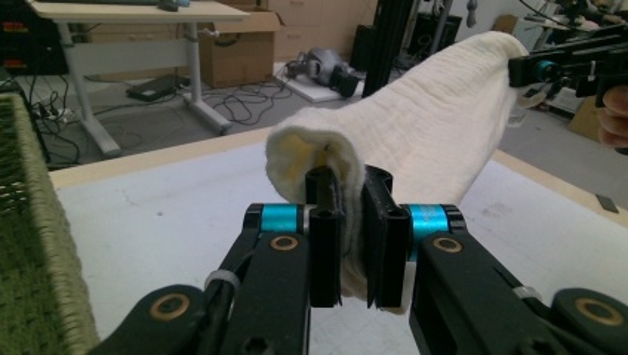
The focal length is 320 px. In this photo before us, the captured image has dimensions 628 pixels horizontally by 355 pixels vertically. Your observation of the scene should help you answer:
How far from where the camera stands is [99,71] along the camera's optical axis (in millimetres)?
1579

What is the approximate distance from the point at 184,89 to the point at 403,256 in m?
2.416

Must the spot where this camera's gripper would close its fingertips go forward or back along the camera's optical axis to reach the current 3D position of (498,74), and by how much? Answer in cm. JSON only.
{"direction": "forward", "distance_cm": 15.2}

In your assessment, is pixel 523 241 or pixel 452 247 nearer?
pixel 452 247

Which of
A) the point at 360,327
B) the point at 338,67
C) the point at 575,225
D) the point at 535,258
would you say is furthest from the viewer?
the point at 338,67

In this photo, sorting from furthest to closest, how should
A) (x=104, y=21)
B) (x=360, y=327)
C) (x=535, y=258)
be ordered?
(x=104, y=21) > (x=535, y=258) > (x=360, y=327)

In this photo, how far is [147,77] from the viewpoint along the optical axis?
7.425 feet

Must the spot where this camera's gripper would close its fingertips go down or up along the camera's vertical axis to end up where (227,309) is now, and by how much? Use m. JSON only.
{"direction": "down", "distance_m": 0.017}

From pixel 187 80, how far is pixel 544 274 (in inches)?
93.38

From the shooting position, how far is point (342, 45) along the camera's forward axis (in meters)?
3.295

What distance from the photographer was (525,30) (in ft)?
11.494

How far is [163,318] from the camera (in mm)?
52

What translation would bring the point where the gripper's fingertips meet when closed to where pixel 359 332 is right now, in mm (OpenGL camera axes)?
(28, -121, -153)

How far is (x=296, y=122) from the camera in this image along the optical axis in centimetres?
10.9

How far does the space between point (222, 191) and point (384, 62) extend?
4.128ft

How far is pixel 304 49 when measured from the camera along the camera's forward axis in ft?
9.989

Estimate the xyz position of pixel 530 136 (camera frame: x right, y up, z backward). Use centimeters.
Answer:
(164.8, 31.0, -242.9)

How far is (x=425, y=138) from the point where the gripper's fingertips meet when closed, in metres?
0.101

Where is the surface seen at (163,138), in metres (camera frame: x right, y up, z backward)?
(-0.798, 0.208, -1.698)

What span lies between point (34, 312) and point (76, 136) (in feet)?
5.639

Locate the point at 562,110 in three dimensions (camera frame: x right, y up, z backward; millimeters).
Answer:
(2251, 613, -2896)

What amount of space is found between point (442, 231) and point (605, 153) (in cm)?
310.0

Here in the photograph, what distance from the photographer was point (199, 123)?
1.893 metres

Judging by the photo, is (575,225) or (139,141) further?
(139,141)

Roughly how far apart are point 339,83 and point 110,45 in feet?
4.965

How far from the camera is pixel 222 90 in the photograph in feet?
7.723

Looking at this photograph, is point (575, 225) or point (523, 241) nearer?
point (523, 241)
